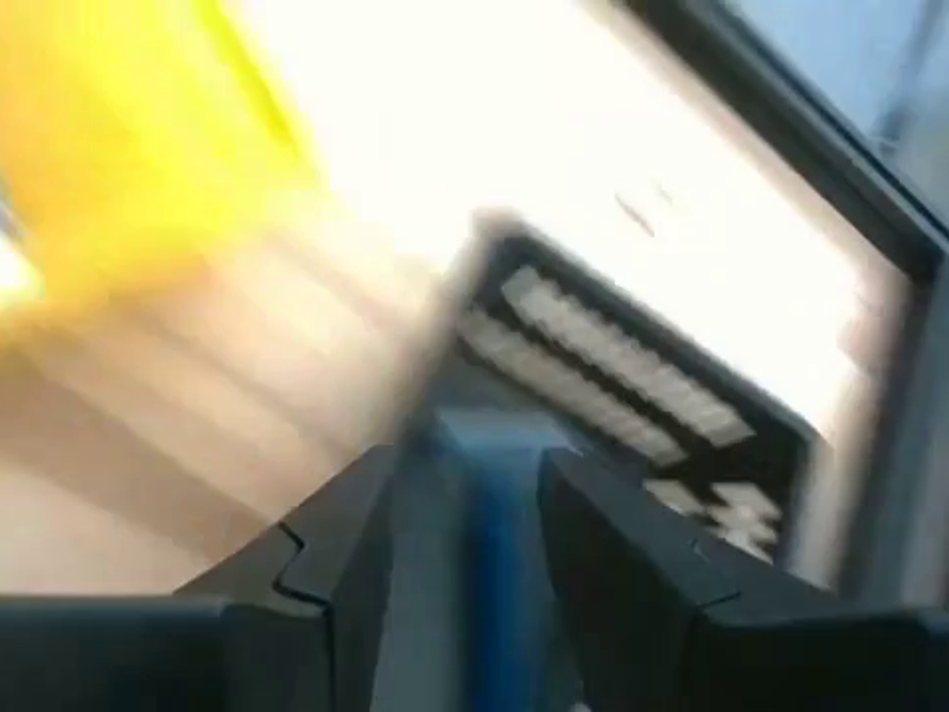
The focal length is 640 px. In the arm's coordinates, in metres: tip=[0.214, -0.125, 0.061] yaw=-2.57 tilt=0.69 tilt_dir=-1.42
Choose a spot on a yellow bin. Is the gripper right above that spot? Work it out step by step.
Yellow bin: at (133, 121)
Where the gripper would land: (371, 492)
Gap right in the picture ≈ -0.071 m
Gap up in the picture ≈ 0.095 m
Picture right, in the arm's axes = (cos(yaw), sin(yaw)) = (cos(-2.57), sin(-2.57)) = (-0.841, -0.541)
Picture up, in the arm's axes = (-sin(yaw), cos(yaw)) = (0.541, -0.841)
Move = gap right × picture right + gap up × picture up = -0.071 × (-0.841, -0.541) + 0.095 × (0.541, -0.841) = (0.111, -0.041) m
Target = tip + move = (0.214, -0.125) + (0.111, -0.041) = (0.325, -0.166) m
Length of the move = √(0.111² + (-0.041)²) = 0.118 m
Lined up (within 0.02 m)? 0.118 ≥ 0.02, so no
